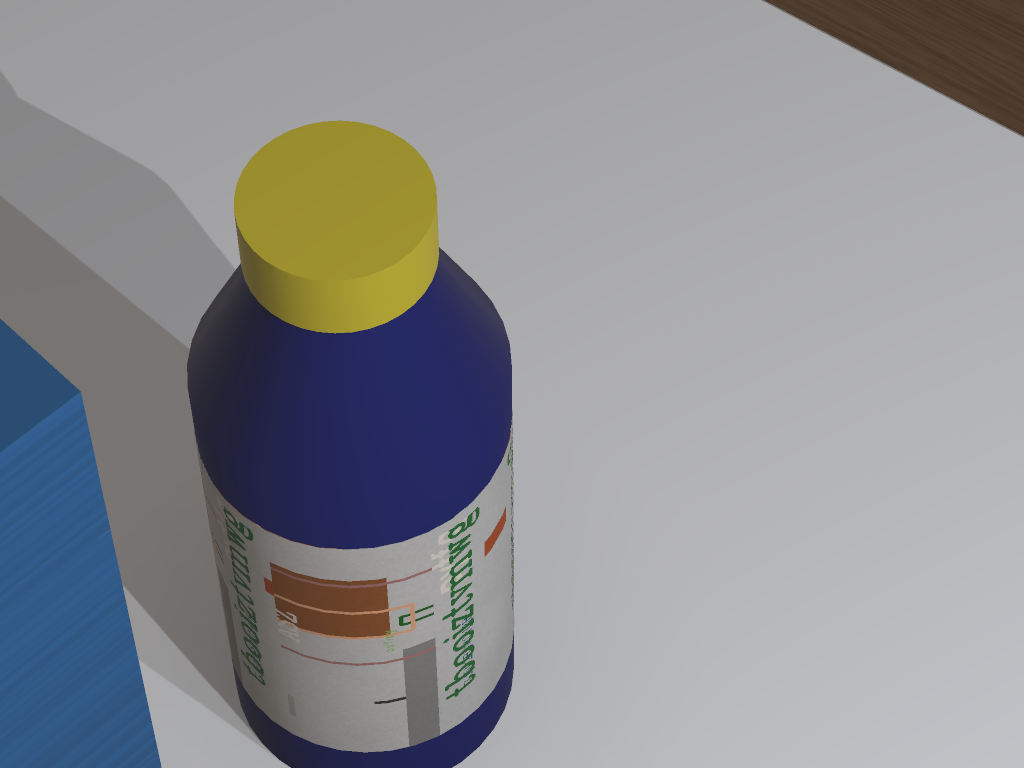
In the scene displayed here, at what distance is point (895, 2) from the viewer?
171.8 cm

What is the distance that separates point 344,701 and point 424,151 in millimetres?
152

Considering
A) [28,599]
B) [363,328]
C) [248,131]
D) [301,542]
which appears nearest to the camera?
[28,599]

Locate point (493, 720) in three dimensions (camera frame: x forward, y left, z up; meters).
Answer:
(0.549, 0.003, -0.061)

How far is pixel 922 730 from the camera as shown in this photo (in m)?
0.551

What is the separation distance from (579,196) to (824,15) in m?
1.116

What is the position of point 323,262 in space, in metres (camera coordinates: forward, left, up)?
(0.438, 0.027, 0.018)

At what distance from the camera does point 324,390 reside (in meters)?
0.455

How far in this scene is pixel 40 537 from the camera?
1.116 ft

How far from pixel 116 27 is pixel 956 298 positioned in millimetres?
189

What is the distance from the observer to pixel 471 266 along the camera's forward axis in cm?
61.2

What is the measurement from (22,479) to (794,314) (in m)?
0.297

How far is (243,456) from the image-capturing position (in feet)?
1.530

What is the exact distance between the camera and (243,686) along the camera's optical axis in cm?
53.9

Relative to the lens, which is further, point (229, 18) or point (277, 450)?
point (229, 18)

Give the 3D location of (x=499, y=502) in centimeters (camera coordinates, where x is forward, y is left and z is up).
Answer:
(49.3, 0.2, -1.9)

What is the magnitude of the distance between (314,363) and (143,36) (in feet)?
0.700

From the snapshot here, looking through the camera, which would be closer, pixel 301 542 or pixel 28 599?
pixel 28 599

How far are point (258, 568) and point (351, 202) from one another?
76mm

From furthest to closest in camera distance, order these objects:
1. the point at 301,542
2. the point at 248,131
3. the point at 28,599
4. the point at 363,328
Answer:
the point at 248,131
the point at 301,542
the point at 363,328
the point at 28,599

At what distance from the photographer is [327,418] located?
1.500 feet

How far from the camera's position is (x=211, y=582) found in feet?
1.869

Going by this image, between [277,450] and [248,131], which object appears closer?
[277,450]
